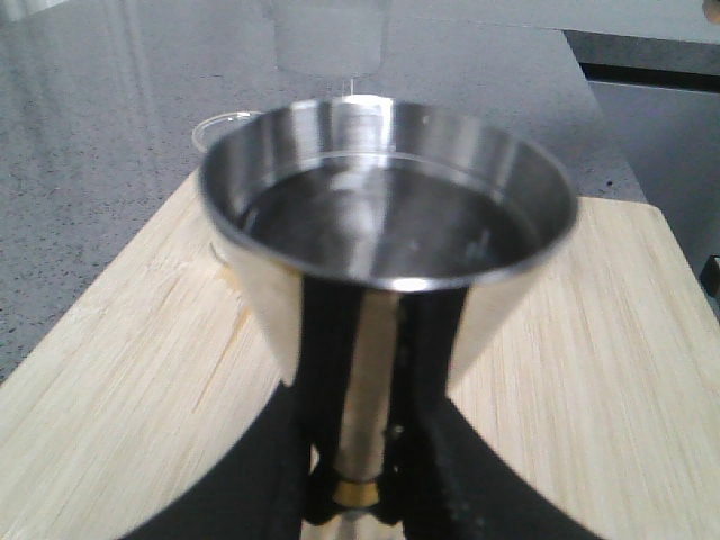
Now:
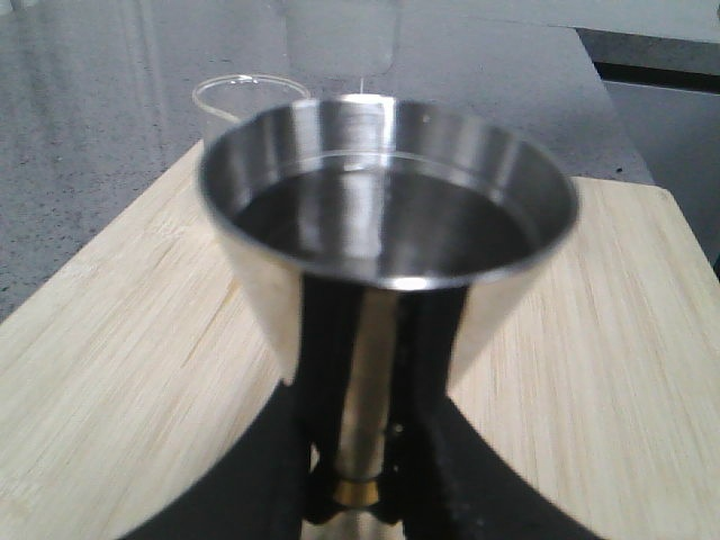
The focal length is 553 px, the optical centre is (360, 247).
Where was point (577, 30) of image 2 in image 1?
[565, 33]
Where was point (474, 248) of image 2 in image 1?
moved
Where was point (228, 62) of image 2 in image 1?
[220, 77]
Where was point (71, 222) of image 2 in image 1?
[73, 256]
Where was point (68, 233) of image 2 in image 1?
[70, 268]
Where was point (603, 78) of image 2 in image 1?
[591, 80]
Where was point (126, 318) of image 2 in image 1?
[135, 363]
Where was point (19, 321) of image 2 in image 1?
[30, 369]
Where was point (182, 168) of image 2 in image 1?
[181, 197]
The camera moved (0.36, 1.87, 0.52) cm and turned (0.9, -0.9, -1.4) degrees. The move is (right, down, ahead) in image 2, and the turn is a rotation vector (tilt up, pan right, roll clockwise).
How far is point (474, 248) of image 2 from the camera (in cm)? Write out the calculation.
Same point in image 1: it moved, so can't triangulate
Depth ≈ 10.2 cm
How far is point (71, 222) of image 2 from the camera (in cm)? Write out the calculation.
Same point in image 1: (73, 256)
Lens distortion: small
With the camera's turn undone = (73, 256) rotated by (-0.9, 0.9, 1.4) degrees = (84, 258)
Shift in y = 258 - 222 = 36 px
Pixels from centre = 258 - 247 = 11 px
Depth = (focal length × move down - pixels from centre × move ahead) / shift = (553 × 1.87 - 11 × 0.52) / 36 = (1034.11 - 5.72) / 36 = 1028.39 / 36 = 28.6 cm
